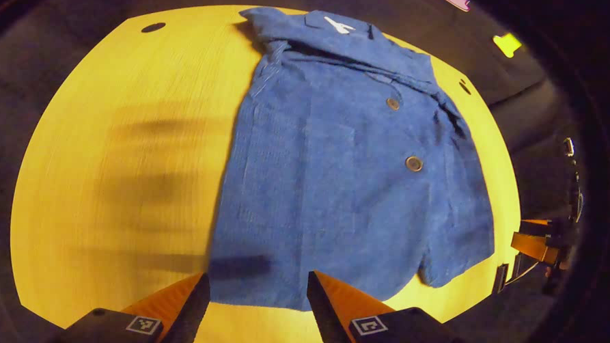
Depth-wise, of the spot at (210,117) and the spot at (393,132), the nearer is the spot at (210,117).
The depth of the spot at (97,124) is 169 millimeters.
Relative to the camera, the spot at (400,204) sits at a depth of 236 millimeters.
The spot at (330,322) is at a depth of 83 millimeters.
